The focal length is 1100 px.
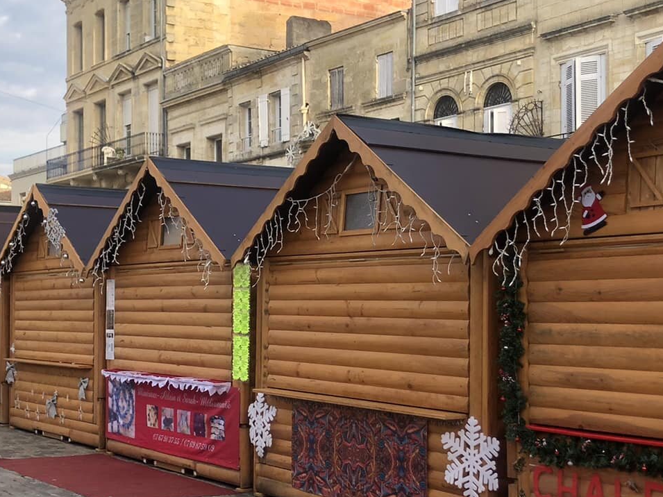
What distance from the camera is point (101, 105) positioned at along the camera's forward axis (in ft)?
139

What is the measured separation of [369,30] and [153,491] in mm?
19030

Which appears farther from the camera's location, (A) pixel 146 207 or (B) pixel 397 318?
(A) pixel 146 207

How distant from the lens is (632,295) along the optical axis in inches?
278

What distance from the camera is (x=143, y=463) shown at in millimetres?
12998

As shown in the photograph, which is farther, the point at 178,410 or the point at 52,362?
the point at 52,362

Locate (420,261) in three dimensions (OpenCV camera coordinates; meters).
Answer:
(0.72, 0.11, 8.92)

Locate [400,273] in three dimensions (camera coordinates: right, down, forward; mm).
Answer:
(567, 212, 9135)

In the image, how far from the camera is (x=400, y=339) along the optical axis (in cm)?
903

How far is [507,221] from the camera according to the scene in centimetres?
762

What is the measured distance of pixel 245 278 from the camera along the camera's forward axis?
1103 centimetres

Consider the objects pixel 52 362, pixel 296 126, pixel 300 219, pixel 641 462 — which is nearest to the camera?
pixel 641 462

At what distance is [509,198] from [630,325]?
217 cm

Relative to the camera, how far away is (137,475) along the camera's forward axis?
12010mm

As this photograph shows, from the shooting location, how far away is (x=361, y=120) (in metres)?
9.44

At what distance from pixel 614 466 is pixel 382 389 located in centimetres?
256

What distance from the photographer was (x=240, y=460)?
1108 centimetres

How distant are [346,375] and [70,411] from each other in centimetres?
653

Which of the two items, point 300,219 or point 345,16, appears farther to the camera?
point 345,16

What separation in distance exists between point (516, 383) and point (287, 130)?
2383 cm

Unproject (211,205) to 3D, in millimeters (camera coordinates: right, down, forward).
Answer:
(-1316, -472, 12005)

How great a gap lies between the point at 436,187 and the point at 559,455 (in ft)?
7.60

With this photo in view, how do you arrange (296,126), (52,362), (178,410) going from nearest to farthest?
(178,410)
(52,362)
(296,126)
